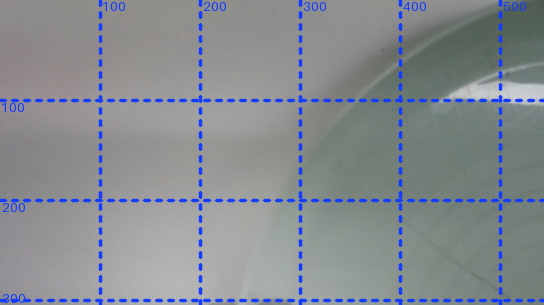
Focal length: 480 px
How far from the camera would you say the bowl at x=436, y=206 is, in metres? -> 0.116 m.
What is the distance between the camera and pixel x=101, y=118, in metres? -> 0.113 m.
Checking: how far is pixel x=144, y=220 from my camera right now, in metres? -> 0.117 m.
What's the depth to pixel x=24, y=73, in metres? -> 0.111 m.
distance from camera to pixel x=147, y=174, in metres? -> 0.115 m.
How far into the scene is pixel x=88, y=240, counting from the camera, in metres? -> 0.118 m.
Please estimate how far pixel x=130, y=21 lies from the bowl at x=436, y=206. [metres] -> 0.084 m.
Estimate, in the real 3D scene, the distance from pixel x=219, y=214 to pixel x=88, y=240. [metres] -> 0.033 m.
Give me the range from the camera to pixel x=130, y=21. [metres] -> 0.110 m.
